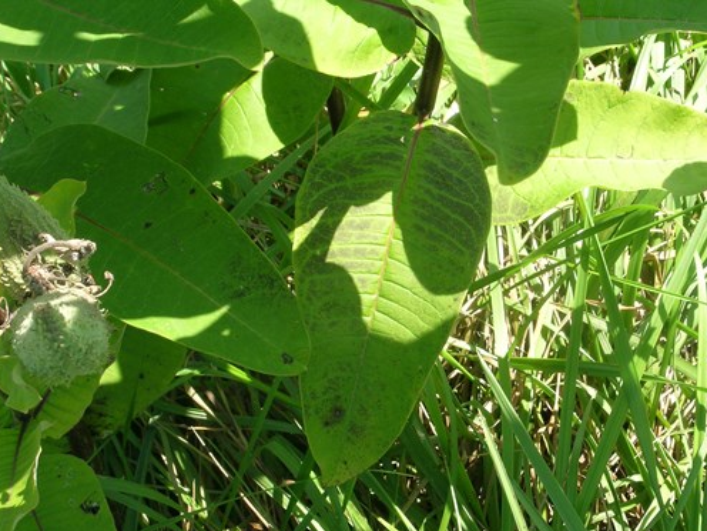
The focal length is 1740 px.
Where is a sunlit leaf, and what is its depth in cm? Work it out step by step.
Location: (381, 276)
Opposite edges: (338, 481), (412, 119)
Size in the image = √((412 - 338)² + (481 - 119)²) = 369 px
Actual size ≈ 14.6 cm
Depth = focal length × actual size / size in the image = 1740 × 14.6 / 369 = 68.8 cm
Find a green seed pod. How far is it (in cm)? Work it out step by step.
Location: (60, 337)
Opposite edges: (13, 339), (109, 336)
Size in the image = √((109 - 13)² + (339 - 336)²) = 96 px
Actual size ≈ 3.4 cm
Depth = focal length × actual size / size in the image = 1740 × 3.4 / 96 = 61.6 cm
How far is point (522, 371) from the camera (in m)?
0.87
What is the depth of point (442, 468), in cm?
84.4
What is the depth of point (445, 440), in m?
0.83
